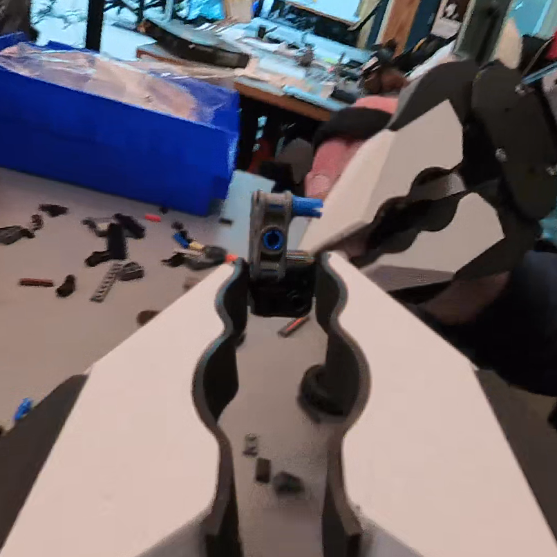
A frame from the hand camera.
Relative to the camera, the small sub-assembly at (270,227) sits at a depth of 139 mm.
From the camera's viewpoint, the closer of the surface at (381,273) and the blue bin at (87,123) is the surface at (381,273).
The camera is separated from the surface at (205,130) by 576 mm.
